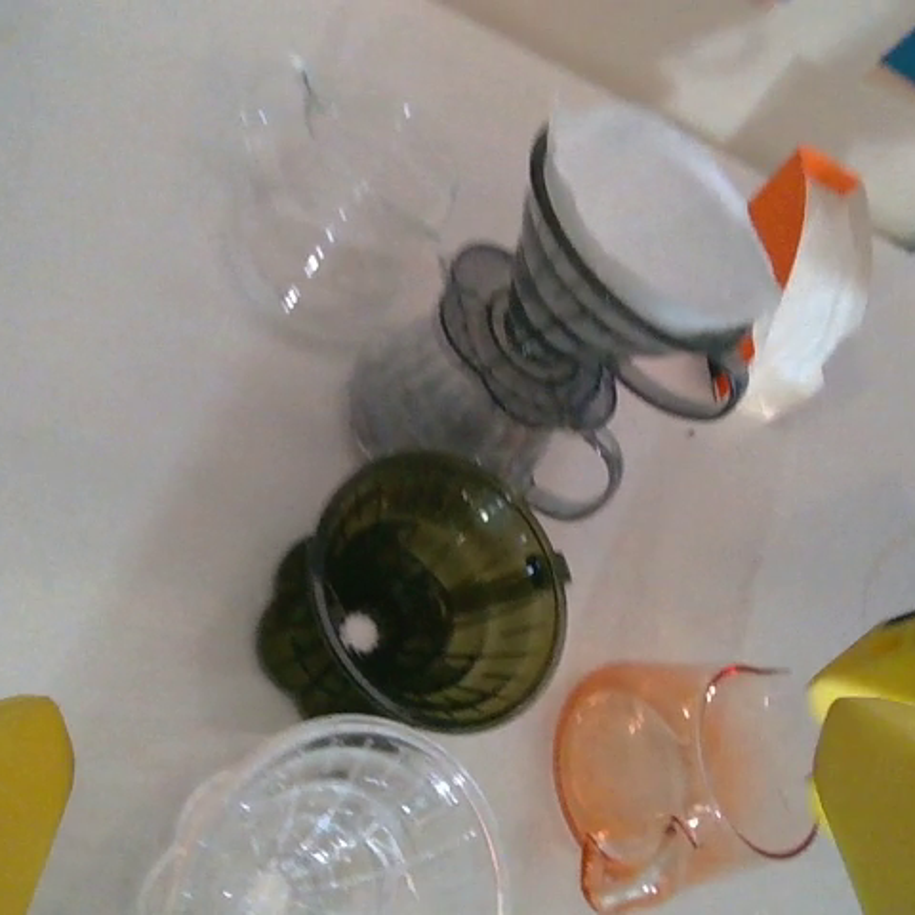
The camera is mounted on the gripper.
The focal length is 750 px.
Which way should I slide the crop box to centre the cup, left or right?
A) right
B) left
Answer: A
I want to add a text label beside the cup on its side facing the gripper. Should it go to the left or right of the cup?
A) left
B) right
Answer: A
